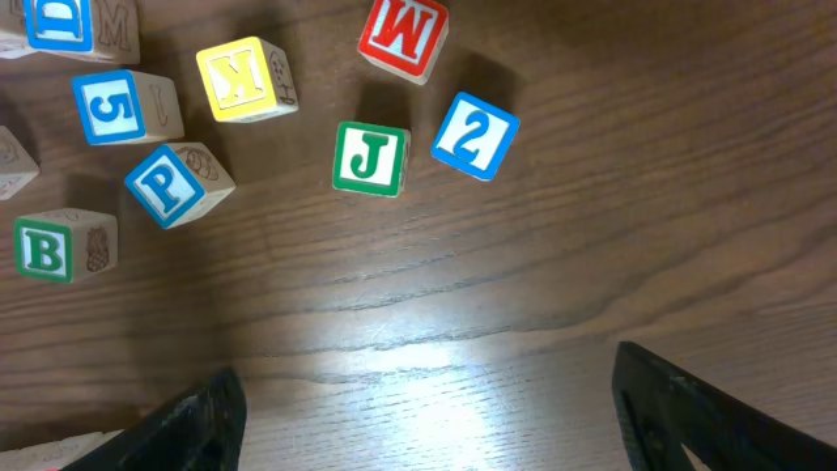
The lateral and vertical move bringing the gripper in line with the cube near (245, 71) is 74 mm to the left and 59 mm up.
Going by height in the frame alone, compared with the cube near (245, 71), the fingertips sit lower.
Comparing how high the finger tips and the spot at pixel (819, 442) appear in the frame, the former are higher.
